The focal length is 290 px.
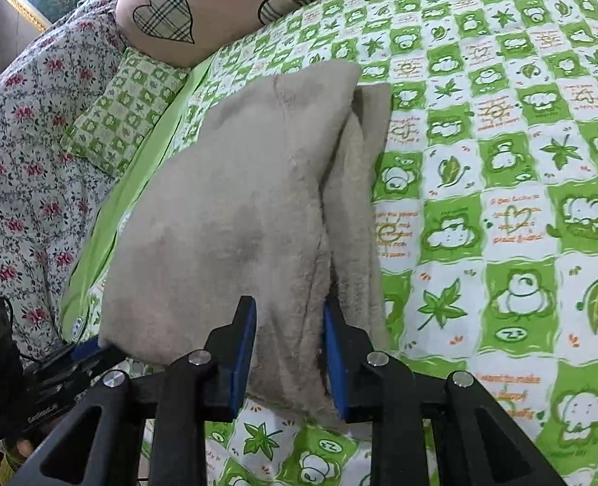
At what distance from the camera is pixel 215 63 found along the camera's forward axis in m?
0.516

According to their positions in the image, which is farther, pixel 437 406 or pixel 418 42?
pixel 418 42

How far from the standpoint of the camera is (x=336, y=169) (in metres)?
0.164

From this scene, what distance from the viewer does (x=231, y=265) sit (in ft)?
0.483

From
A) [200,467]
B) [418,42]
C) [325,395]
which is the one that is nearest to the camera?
[200,467]

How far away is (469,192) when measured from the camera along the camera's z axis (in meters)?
0.149

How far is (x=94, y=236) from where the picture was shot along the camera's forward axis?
49.0 cm

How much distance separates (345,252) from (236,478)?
0.528ft

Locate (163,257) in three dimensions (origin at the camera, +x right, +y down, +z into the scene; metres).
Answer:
(-0.085, 0.009, 0.167)

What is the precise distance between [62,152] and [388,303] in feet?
2.534

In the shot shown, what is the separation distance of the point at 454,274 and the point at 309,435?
0.116 metres

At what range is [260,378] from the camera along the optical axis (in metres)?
0.127

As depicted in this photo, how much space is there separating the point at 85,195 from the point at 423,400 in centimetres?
76.2

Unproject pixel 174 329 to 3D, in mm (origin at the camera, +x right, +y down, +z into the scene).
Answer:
(-73, 52, 155)

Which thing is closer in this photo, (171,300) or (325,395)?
(325,395)

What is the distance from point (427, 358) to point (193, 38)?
0.721 metres

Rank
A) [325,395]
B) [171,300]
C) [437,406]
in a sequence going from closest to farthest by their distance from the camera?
[437,406] < [325,395] < [171,300]

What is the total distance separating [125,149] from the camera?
0.586 metres

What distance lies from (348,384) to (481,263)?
9.7 cm

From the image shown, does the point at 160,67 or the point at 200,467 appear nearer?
the point at 200,467

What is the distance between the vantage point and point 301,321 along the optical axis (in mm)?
121

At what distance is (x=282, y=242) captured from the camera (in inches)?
5.41

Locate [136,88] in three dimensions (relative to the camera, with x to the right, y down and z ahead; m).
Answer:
(-0.406, -0.387, 0.565)
